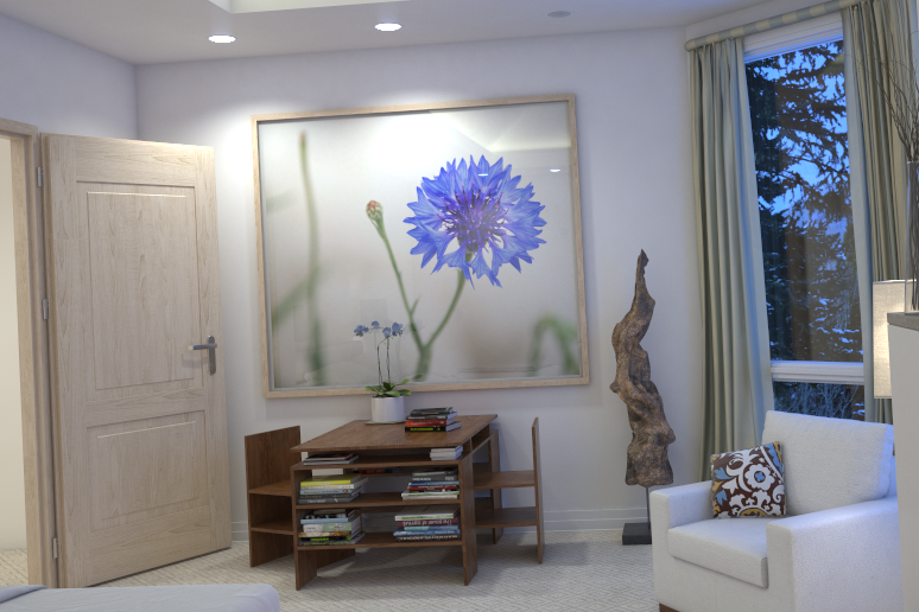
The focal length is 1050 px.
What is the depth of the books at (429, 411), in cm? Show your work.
Edges: (409, 414), (454, 411)
Actual span ≈ 21.0 cm
Apparent span = √((454 − 409)² + (414 − 411)²) = 45 px
Distance = focal length × actual span ÷ apparent span = 1050 × 21.0 ÷ 45 = 490.0 cm
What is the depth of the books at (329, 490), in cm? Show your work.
Edges: (299, 492), (360, 489)
Actual span ≈ 26.6 cm
Apparent span = √((360 − 299)² + (492 − 489)²) = 61 px
Distance = focal length × actual span ÷ apparent span = 1050 × 26.6 ÷ 61 = 457.9 cm
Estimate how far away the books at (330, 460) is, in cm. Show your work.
Edges: (302, 462), (357, 458)
Actual span ≈ 24.0 cm
Apparent span = √((357 − 302)² + (462 − 458)²) = 55 px
Distance = focal length × actual span ÷ apparent span = 1050 × 24.0 ÷ 55 = 458.2 cm
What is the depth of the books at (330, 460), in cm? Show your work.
Edges: (302, 462), (357, 458)
Actual span ≈ 24.0 cm
Apparent span = √((357 − 302)² + (462 − 458)²) = 55 px
Distance = focal length × actual span ÷ apparent span = 1050 × 24.0 ÷ 55 = 458.2 cm
